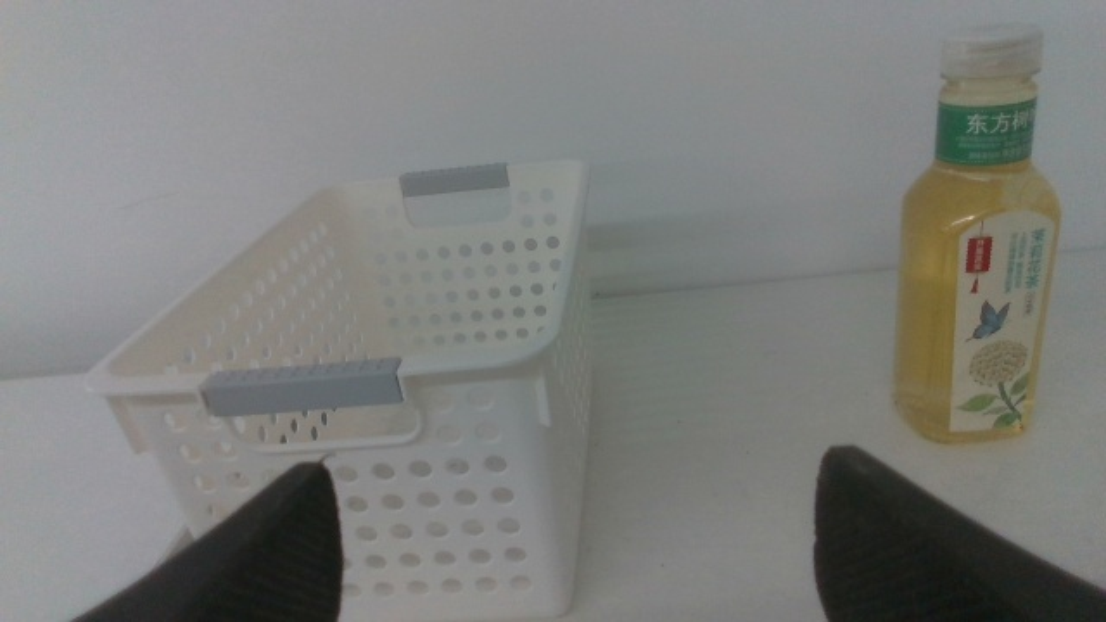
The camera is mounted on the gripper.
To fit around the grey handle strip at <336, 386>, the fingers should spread 15 mm.
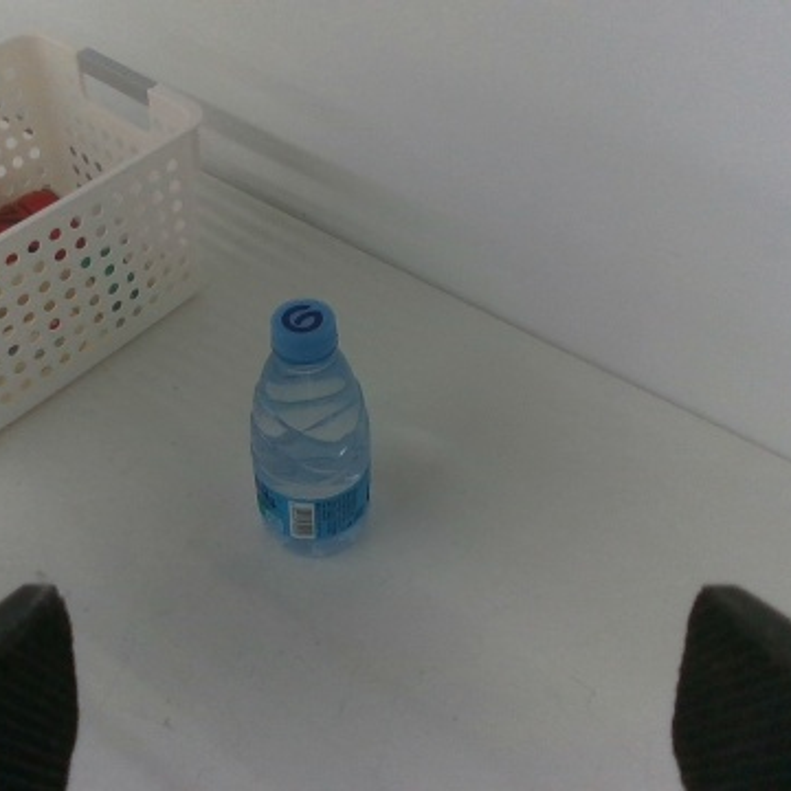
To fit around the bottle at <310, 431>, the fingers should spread 60 mm.
